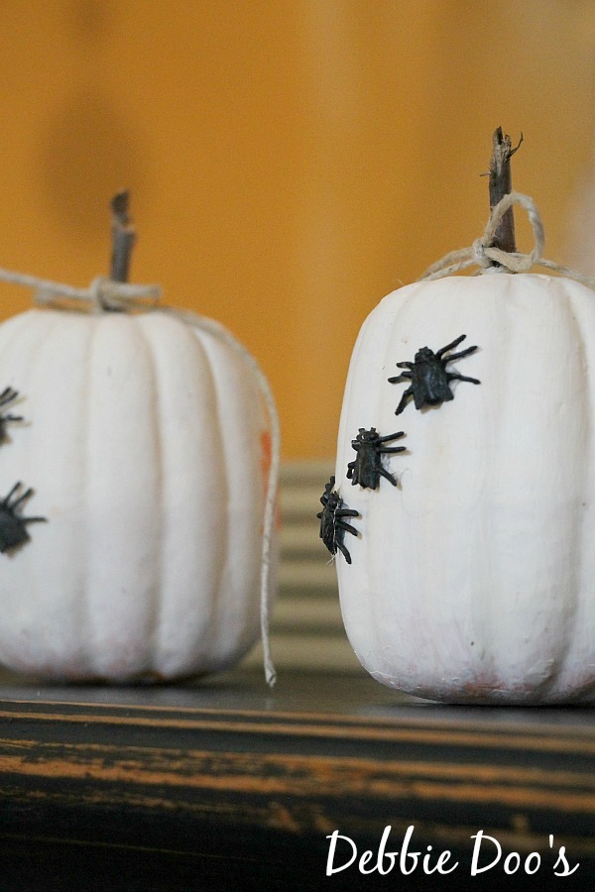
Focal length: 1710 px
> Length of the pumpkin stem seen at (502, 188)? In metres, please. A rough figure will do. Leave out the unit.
0.03
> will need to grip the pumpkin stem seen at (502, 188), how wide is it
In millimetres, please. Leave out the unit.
5
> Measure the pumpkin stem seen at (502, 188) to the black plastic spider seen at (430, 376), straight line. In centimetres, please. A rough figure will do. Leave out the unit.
5
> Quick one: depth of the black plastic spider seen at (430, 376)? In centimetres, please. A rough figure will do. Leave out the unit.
36
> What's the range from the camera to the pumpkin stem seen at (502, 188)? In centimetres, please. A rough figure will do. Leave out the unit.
38
